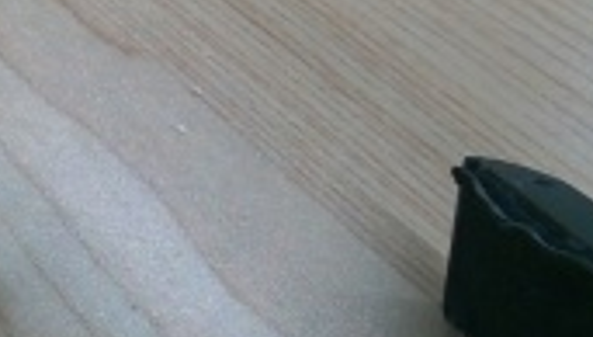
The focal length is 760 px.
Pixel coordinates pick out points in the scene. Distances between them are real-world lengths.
point (365,293) distance from point (563,133) ... 45 millimetres
lens-to-point (272,88) distance ... 127 millimetres
camera depth of point (365,293) ... 111 millimetres
